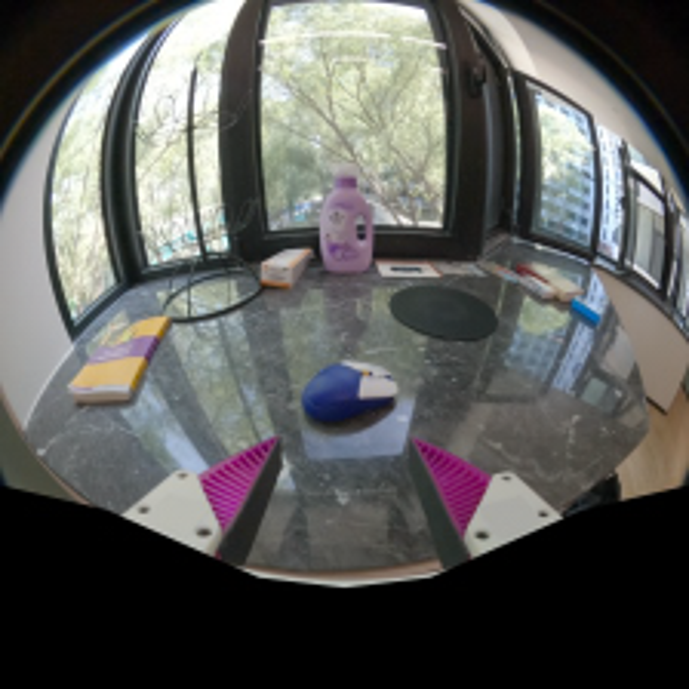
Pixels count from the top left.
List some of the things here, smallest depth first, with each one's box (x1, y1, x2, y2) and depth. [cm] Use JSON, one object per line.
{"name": "blue and white mouse", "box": [301, 360, 397, 421], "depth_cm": 27.5}
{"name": "black round mat", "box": [391, 286, 498, 341], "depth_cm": 48.1}
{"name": "small white orange box", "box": [261, 249, 314, 289], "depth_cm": 56.3}
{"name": "purple detergent bottle", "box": [320, 163, 372, 274], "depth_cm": 61.5}
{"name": "white card", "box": [375, 261, 440, 277], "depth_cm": 67.2}
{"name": "black wire stand", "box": [163, 200, 261, 323], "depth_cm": 73.3}

